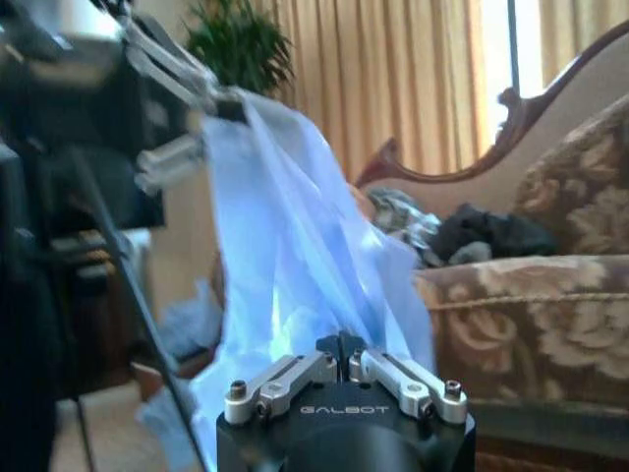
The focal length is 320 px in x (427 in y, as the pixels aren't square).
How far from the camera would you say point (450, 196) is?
162.9 centimetres

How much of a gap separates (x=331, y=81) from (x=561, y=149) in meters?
1.71

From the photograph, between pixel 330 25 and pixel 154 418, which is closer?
pixel 154 418

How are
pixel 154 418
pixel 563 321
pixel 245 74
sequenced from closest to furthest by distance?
pixel 563 321
pixel 154 418
pixel 245 74

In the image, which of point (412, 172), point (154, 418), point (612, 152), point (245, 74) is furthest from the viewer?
point (245, 74)

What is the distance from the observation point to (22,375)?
0.66 meters

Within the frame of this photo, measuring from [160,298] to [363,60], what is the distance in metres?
1.97

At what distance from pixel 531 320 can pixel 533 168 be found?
30.80 inches

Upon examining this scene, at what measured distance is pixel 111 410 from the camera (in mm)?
1640

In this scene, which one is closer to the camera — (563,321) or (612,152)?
(563,321)

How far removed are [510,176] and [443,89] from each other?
0.87 meters

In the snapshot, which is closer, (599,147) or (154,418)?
(599,147)

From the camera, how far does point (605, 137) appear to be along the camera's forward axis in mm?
1144

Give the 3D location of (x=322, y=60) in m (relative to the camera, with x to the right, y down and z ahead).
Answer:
(0.043, -1.090, 2.557)

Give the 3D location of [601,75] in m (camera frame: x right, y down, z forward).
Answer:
(1.238, -0.544, 1.385)

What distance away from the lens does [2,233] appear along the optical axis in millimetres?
628

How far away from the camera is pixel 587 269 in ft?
2.20

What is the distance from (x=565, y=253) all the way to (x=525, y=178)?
0.868ft

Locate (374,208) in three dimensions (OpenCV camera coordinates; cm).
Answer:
(27.8, -12.0, 155.2)

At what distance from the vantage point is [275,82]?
2.24 m

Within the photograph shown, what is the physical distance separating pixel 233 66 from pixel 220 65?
7.8 centimetres

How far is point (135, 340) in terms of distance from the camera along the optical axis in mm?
2129

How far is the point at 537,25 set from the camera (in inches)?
76.14
